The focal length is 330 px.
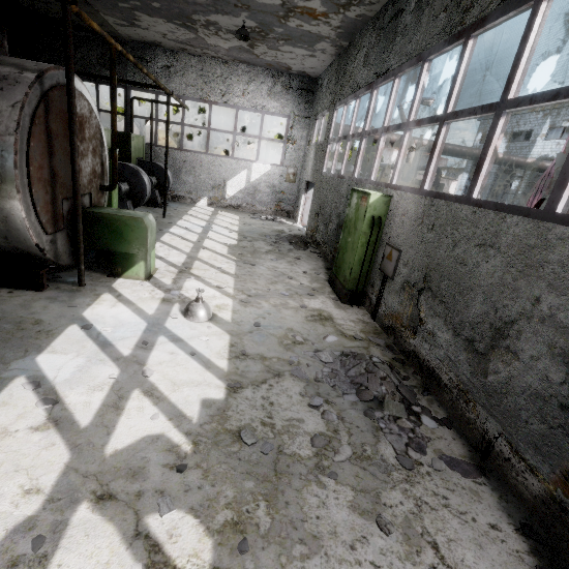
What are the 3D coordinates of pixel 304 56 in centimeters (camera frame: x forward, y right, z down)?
(1365, 78, -924)

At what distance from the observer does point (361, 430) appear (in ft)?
12.8

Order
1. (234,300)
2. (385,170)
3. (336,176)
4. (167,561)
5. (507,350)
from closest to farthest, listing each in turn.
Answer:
(167,561), (507,350), (234,300), (336,176), (385,170)

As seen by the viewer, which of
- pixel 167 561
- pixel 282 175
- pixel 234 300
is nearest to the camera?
pixel 167 561

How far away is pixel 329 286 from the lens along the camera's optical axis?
8.69 m

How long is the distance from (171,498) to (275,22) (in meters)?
13.0

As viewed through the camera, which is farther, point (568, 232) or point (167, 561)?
point (568, 232)

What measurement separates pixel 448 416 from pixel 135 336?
14.9 ft

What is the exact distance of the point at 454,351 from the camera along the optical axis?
14.9 feet

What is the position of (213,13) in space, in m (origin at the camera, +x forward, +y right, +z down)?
(10.83, -2.33, -8.78)

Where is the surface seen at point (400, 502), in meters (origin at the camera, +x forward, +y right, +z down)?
(3.10, 1.08, 2.03)

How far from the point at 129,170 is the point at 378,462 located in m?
11.8

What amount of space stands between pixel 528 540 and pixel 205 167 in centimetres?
1788

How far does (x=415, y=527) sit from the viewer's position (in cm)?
290

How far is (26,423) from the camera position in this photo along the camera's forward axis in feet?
10.3

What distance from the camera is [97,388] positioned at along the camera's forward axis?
375 centimetres

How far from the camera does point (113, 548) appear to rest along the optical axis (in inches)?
90.5

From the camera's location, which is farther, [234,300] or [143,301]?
[234,300]

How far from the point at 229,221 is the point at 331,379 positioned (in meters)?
11.3

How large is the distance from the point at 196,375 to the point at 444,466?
306 cm

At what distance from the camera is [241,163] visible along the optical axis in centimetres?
1757

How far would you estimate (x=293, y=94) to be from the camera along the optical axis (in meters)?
16.7

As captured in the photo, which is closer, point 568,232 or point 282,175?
point 568,232
